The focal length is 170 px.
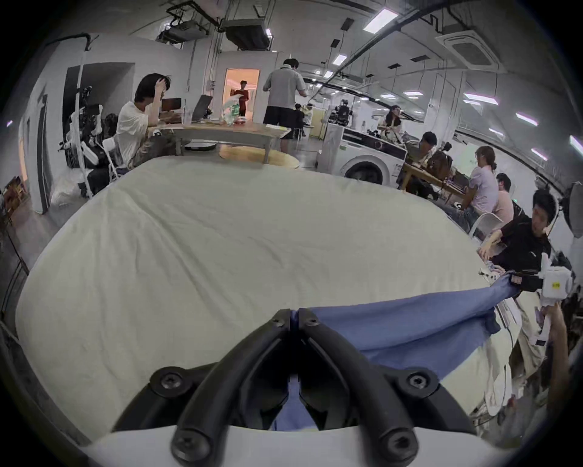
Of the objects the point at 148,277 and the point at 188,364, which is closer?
the point at 188,364

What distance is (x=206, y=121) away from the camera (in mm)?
900

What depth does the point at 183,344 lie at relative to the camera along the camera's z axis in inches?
7.07

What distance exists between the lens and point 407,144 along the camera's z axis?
1329 mm

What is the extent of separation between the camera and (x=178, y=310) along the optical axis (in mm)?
215

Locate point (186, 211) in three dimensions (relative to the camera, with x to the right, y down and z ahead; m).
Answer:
(-0.284, -0.061, 0.408)

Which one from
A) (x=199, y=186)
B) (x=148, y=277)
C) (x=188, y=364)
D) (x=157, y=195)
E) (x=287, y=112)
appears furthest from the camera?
(x=287, y=112)

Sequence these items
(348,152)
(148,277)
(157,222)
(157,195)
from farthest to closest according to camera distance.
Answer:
(348,152) → (157,195) → (157,222) → (148,277)

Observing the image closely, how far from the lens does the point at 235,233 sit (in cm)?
37.9

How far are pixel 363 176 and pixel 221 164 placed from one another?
107.0 cm

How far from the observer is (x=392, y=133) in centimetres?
128.4

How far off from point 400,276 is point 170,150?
1.635 meters

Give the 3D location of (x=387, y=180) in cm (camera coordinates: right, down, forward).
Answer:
(81.0, -45.1, 127.8)

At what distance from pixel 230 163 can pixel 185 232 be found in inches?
22.75

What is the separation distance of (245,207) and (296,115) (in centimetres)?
227.3

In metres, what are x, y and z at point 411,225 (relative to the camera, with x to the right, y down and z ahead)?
(0.507, -0.038, 0.618)

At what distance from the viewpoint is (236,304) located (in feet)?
0.822

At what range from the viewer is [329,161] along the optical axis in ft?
4.245

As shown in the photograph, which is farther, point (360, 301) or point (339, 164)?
point (339, 164)

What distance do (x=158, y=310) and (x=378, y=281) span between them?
0.427 m

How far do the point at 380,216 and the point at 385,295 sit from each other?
15.23 inches

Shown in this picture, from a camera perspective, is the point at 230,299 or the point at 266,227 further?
the point at 266,227

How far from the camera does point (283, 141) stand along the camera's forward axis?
7.505 ft
